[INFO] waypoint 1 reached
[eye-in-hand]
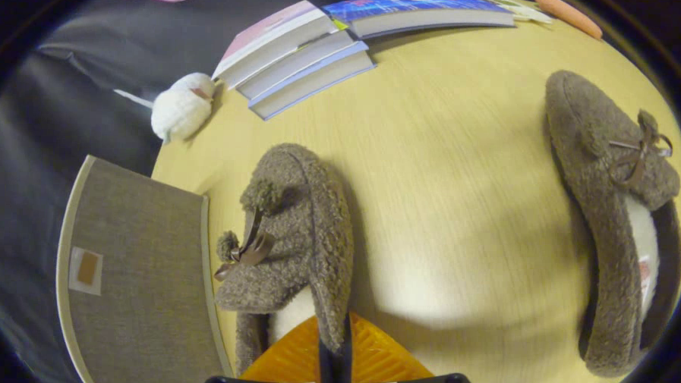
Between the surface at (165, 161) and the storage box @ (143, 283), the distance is 0.38 metres.
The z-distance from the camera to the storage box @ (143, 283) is 0.17 metres.
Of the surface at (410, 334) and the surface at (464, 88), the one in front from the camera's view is the surface at (410, 334).
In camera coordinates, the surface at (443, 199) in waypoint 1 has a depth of 0.16 metres.
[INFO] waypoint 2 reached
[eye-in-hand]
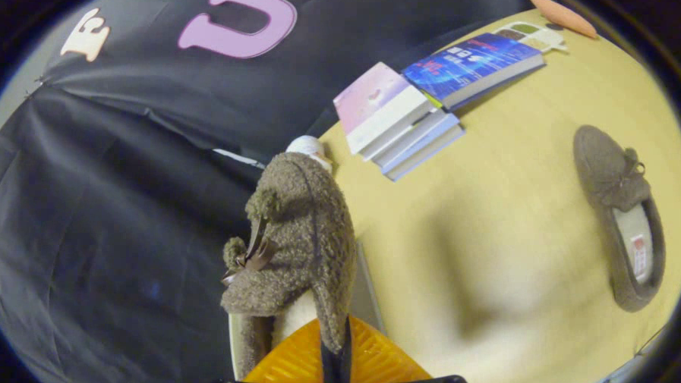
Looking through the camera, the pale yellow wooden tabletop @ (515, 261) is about 0.22 metres away.
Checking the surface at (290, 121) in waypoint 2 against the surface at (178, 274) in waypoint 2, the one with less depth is the surface at (178, 274) in waypoint 2.
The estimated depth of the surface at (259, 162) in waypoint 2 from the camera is 0.92 metres.
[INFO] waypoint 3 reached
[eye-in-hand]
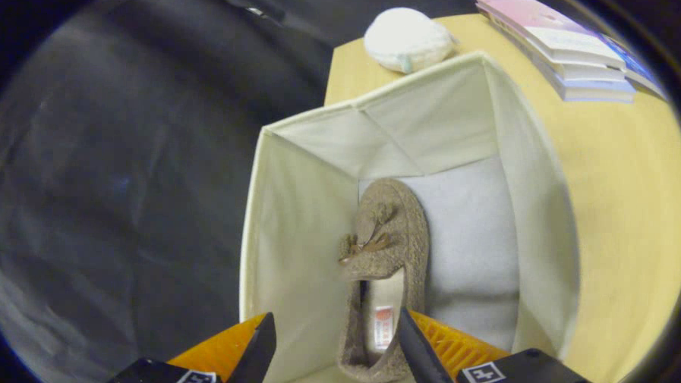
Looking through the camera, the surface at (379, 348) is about 0.22 metres away.
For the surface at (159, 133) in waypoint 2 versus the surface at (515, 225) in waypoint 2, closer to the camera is the surface at (515, 225) in waypoint 2.
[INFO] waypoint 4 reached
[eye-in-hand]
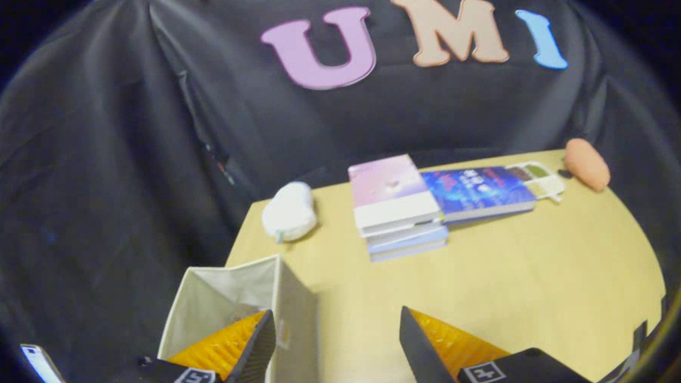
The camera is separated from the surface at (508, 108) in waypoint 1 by 0.17 metres.
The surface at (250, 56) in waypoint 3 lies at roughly 0.46 metres from the camera.
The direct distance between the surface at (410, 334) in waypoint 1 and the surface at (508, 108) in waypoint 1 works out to 0.22 metres.
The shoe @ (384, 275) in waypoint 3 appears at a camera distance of 0.23 metres.
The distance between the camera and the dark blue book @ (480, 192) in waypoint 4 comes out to 0.50 metres.
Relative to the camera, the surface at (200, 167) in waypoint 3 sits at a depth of 0.40 metres.
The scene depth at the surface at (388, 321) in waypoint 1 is 0.14 metres.
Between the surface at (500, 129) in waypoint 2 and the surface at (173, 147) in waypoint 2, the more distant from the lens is the surface at (173, 147) in waypoint 2.
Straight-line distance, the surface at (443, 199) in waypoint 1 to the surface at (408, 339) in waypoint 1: 0.11 metres.
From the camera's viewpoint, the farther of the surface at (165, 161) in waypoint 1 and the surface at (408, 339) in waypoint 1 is the surface at (165, 161) in waypoint 1.
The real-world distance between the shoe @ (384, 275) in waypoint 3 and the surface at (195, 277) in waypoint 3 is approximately 0.35 metres.
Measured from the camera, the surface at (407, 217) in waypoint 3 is 0.25 metres away.
